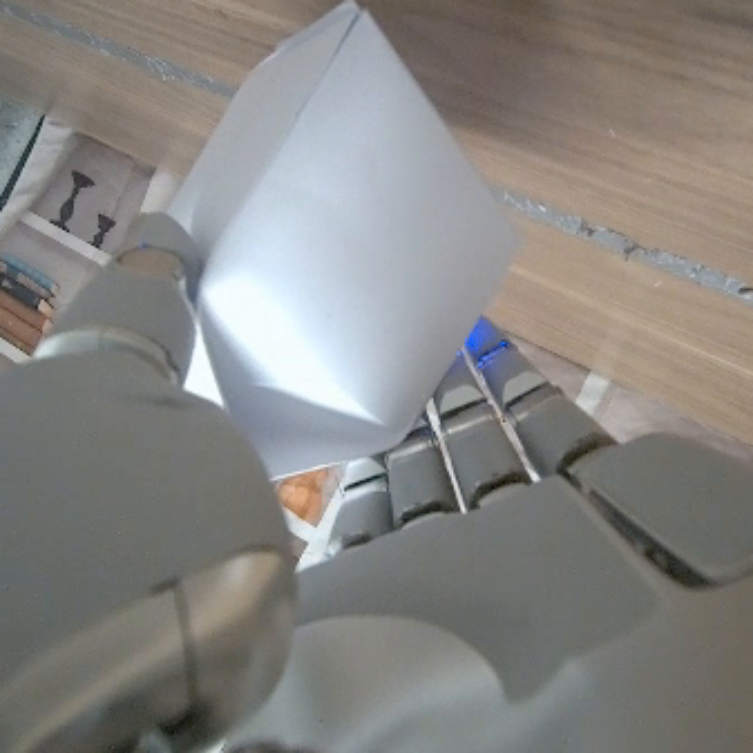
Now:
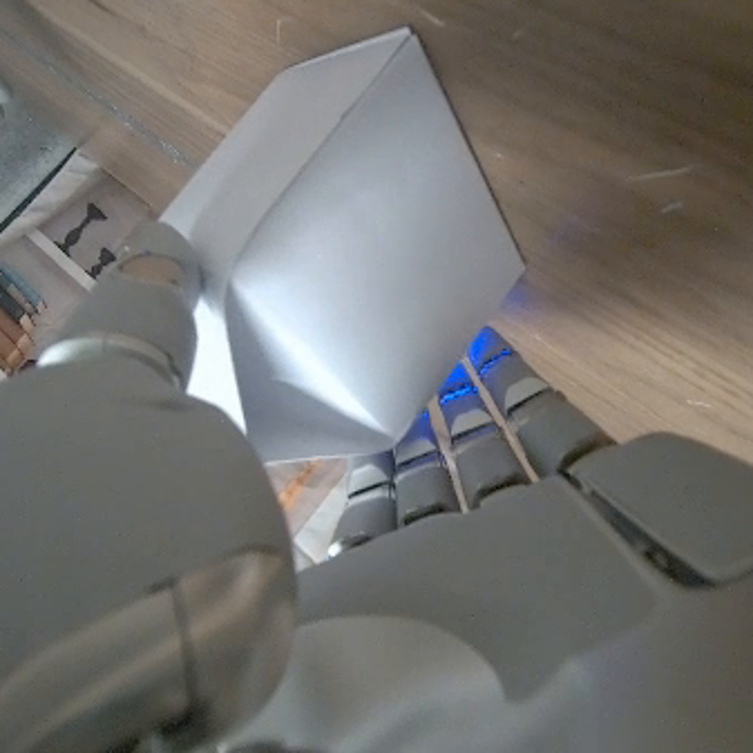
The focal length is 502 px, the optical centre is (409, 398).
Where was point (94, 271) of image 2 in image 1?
[97, 241]
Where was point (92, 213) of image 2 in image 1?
[79, 181]
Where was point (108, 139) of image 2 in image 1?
[80, 85]
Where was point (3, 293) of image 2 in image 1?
[14, 284]
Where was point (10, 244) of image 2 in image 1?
[6, 234]
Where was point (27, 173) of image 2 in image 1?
[2, 156]
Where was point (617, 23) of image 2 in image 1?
out of view
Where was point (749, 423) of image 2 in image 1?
out of view
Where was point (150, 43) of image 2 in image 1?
out of view
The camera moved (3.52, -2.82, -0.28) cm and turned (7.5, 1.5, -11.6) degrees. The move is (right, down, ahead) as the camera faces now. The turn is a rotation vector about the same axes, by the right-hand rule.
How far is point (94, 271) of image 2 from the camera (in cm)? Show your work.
Match in image 1: (97, 241)
Lens distortion: small, but non-square pixels can throw off triangulation
Depth by eye ≈ 68.0 cm
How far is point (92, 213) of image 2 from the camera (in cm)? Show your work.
Match in image 1: (79, 181)
Lens distortion: small, but non-square pixels can throw off triangulation
Depth by eye ≈ 71.0 cm
